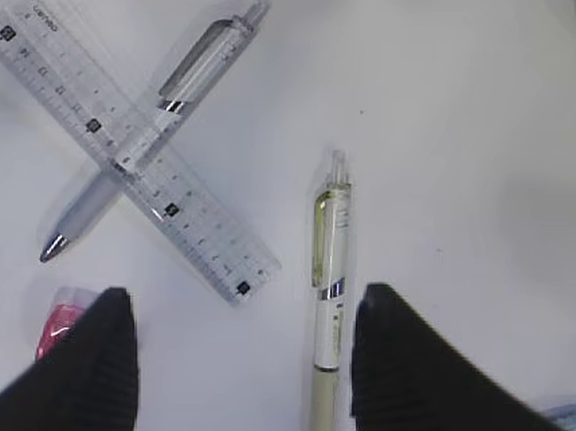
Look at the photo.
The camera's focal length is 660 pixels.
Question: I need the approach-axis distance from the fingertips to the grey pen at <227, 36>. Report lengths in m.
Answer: 0.186

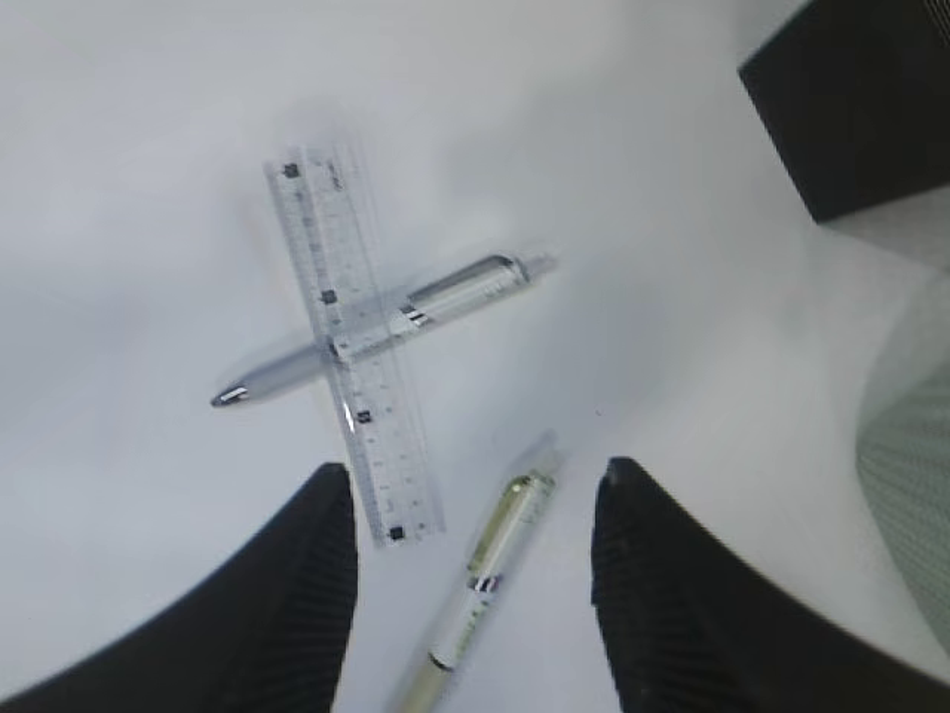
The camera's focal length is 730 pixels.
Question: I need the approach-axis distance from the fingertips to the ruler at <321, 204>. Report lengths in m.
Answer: 0.193

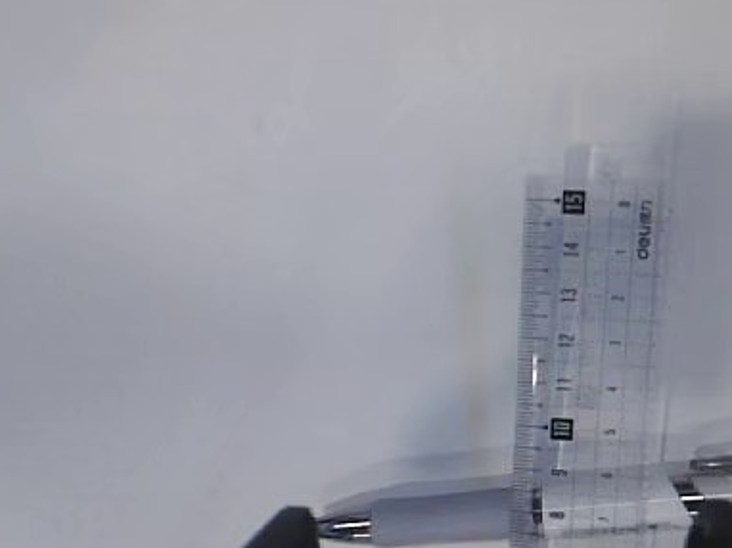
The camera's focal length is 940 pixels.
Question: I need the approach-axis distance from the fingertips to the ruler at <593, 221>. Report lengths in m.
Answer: 0.093

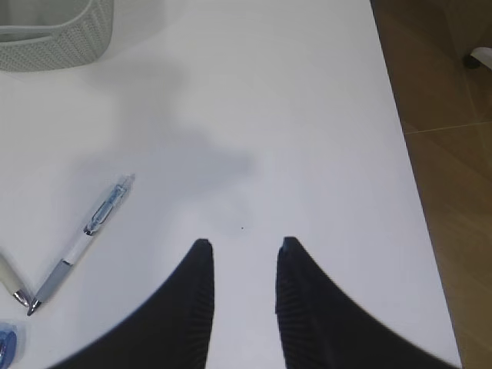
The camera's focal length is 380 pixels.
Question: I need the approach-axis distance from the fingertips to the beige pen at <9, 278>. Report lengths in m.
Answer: 0.176

